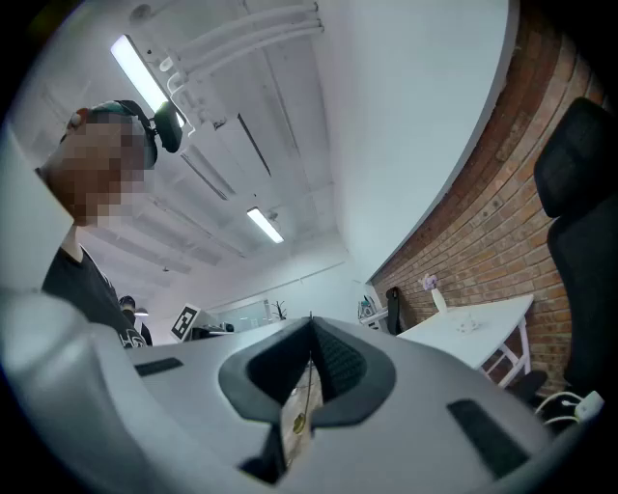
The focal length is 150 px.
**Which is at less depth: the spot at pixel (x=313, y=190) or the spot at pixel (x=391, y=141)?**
spot at pixel (x=391, y=141)

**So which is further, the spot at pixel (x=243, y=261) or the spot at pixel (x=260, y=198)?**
spot at pixel (x=243, y=261)

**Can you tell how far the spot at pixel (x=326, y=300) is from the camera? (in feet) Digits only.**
11

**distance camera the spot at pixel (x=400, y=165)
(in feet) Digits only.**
3

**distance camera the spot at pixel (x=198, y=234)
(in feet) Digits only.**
10

